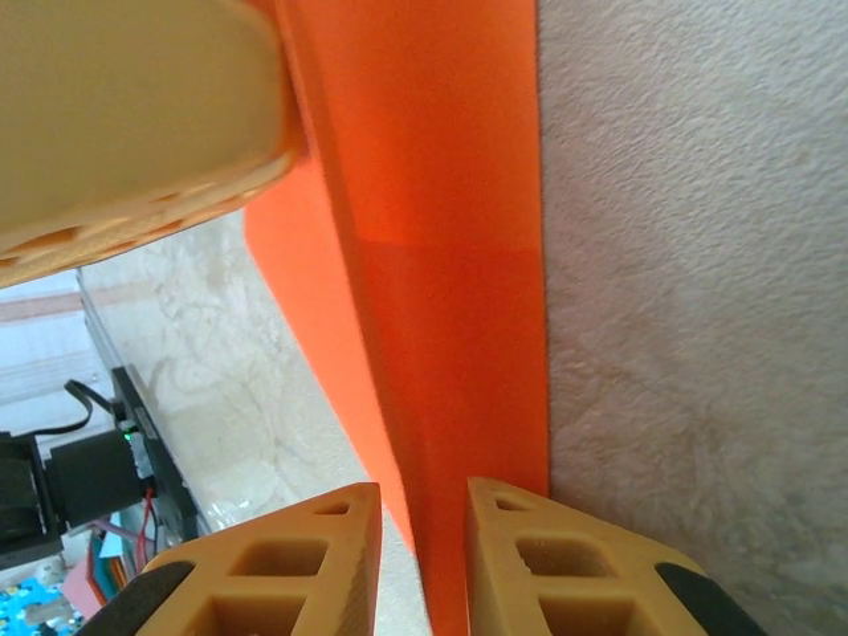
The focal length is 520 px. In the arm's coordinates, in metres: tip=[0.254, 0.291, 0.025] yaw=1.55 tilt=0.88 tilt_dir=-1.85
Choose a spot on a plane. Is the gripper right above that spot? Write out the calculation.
Plane: at (437, 199)
Going straight down, the gripper lands at: (424, 503)
Offset right in the image ≈ 0.001 m
Offset up in the image ≈ 0.053 m
Image right, in the arm's axes = (cos(yaw), sin(yaw)) = (cos(1.55), sin(1.55)) = (0.021, 1.000)
Image up, in the arm's axes = (-sin(yaw), cos(yaw)) = (-1.000, 0.021)
Move = offset right · image right + offset up · image up = 0.001 · (0.021, 1.000) + 0.053 · (-1.000, 0.021) = (-0.053, 0.002) m
Goal = tip + move = (0.254, 0.291) + (-0.053, 0.002) = (0.201, 0.293) m
Distance to move = √((-0.053)² + 0.002²) = 0.053 m
Lined up (within 0.02 m)? 0.053 ≥ 0.02, so no
